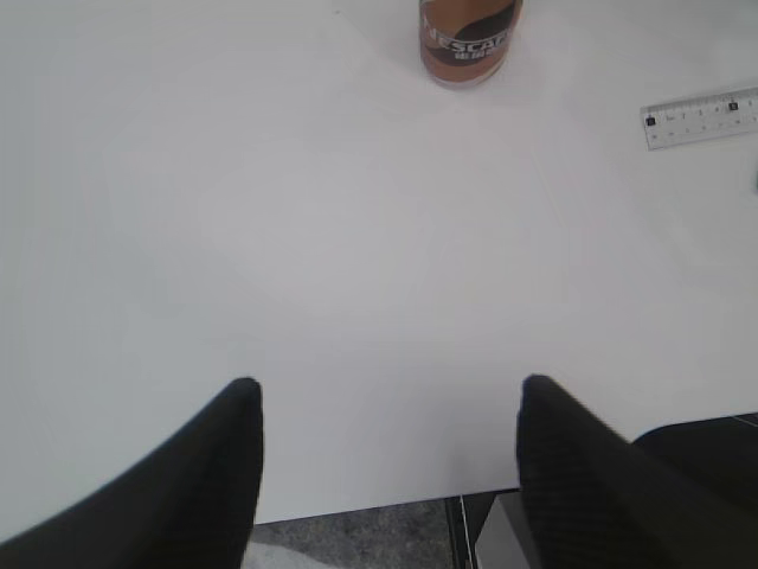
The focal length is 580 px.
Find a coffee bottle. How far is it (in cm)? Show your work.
Position in the image: (464, 32)
Edge pixels: (421, 43), (508, 43)
Size in the image = 508 − 421 = 87 px
True size ≈ 5.1 cm
Depth = focal length × true size ÷ size in the image = 580 × 5.1 ÷ 87 = 34.0 cm
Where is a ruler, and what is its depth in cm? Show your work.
Position in the image: (695, 119)
Edge pixels: (698, 98), (705, 138)
Size in the image = √((705 − 698)² + (138 − 98)²) = 41 px
True size ≈ 2.7 cm
Depth = focal length × true size ÷ size in the image = 580 × 2.7 ÷ 41 = 38.2 cm
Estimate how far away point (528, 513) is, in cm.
11.3
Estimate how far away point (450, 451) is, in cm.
37.4
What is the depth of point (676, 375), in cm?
36.7
